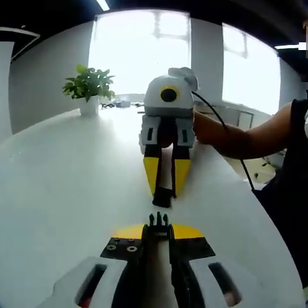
The real-world distance between the spot at 119,84 and the potted plant at pixel 88,83 is approximately 63.1 inches.
The real-world distance between the spot at 61,182 and the spot at 188,75 is approximately 10.8 inches.
The real-world distance between the spot at 157,193 and the spot at 91,201 is approximately 3.4 inches.
The real-world distance between the spot at 163,104 and the spot at 94,90 is approximately 28.4 inches.
The image puts the potted plant at pixel 88,83 at a depth of 27.4 inches.
Relative to the camera, the spot at 119,84 sits at a depth of 82.3 inches.
In camera coordinates, the spot at 188,75 has a depth of 7.7 inches.
